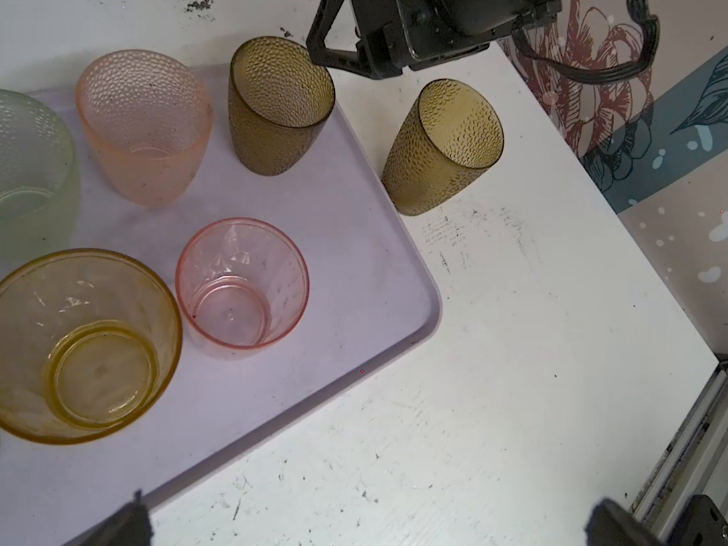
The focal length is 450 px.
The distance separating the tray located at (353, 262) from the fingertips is 287 millimetres.
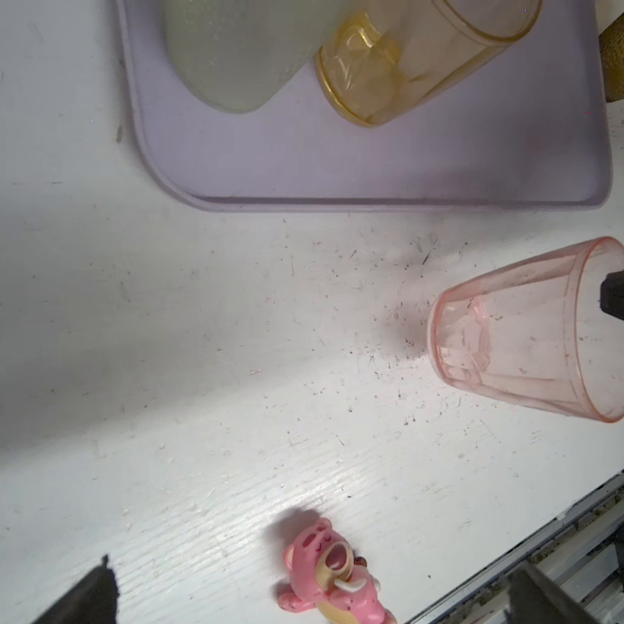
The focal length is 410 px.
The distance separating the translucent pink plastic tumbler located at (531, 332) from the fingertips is 137 millimetres.
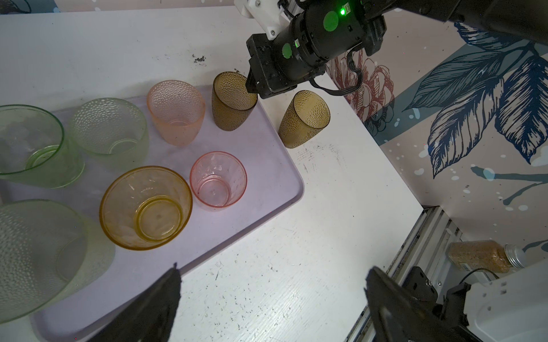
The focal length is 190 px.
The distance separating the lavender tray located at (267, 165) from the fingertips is 289 millimetres.
